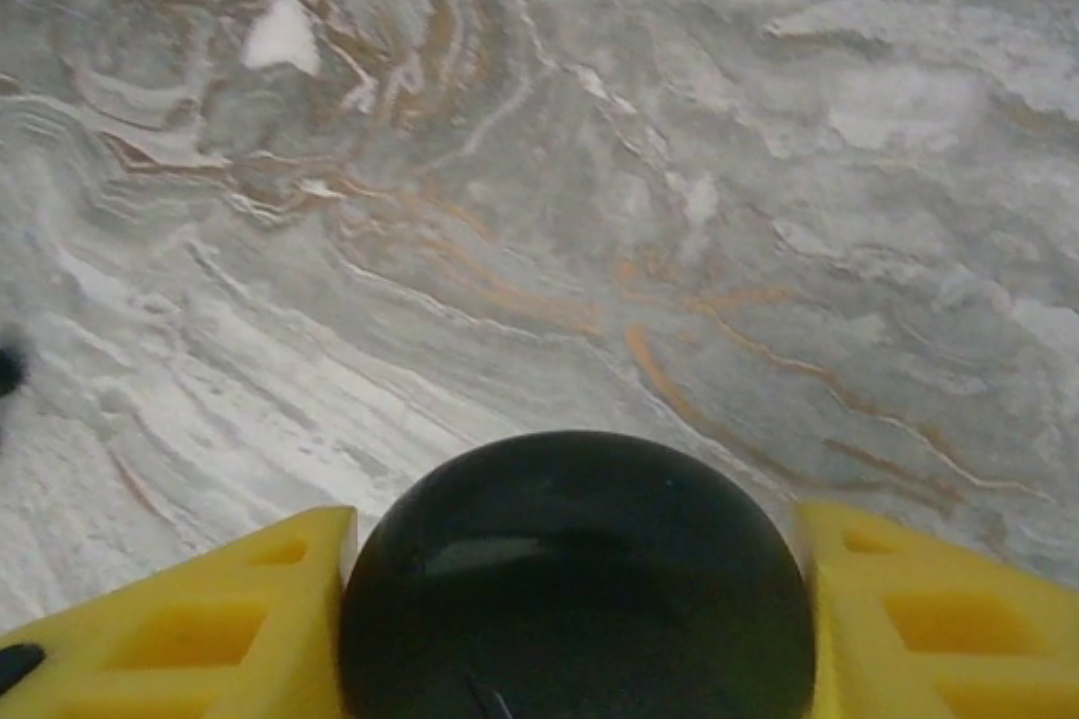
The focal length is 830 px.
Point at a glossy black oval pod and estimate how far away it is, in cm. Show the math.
Location: (572, 588)
Edge pixels: (348, 590), (802, 590)
Span in the image = 802 − 348 = 454 px
Physical span ≈ 4.5 cm
Distance = focal length × physical span ÷ span in the image = 830 × 4.5 ÷ 454 = 8.2 cm
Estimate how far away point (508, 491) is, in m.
0.081
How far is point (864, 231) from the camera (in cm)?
14.1
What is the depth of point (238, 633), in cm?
7.2
